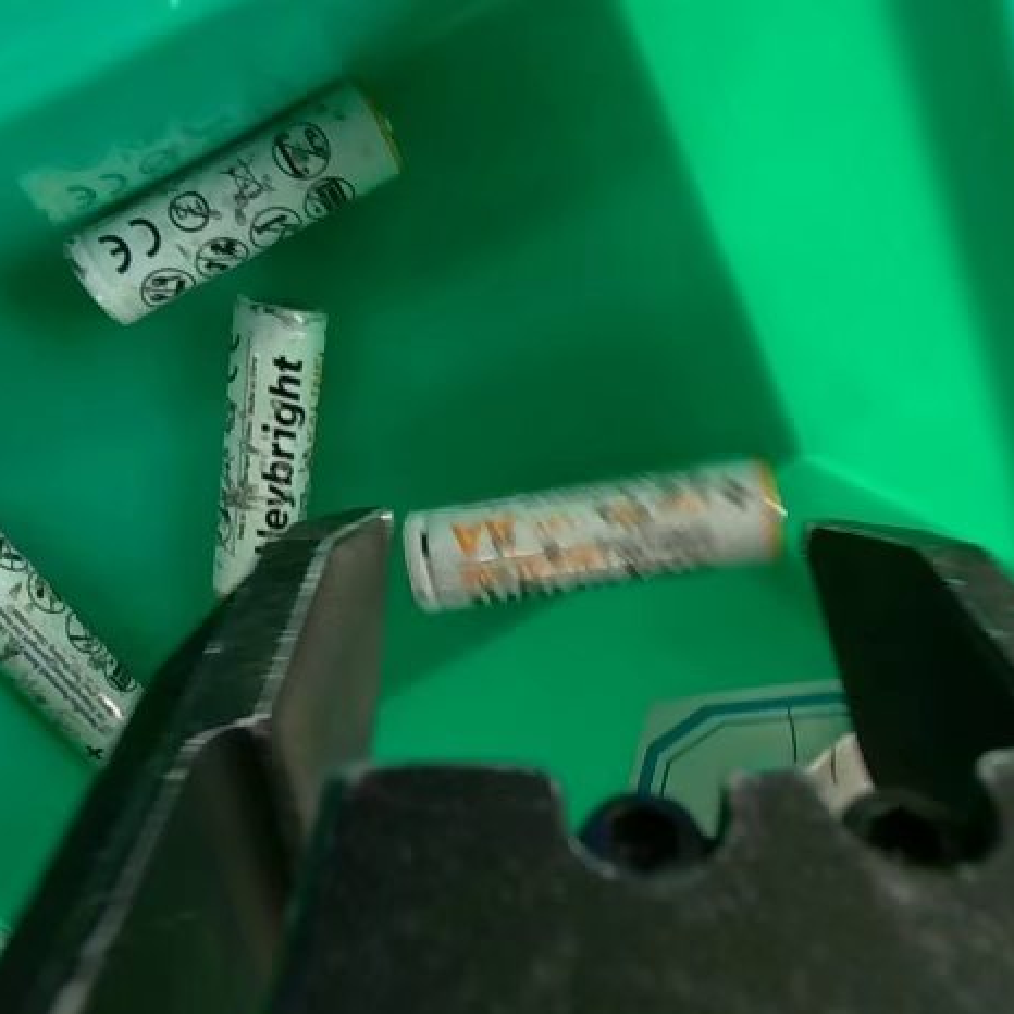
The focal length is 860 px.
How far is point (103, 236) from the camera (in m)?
0.141
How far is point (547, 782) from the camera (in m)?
0.056
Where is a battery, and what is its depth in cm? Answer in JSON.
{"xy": [325, 153], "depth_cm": 14.4}
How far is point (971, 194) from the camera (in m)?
0.100
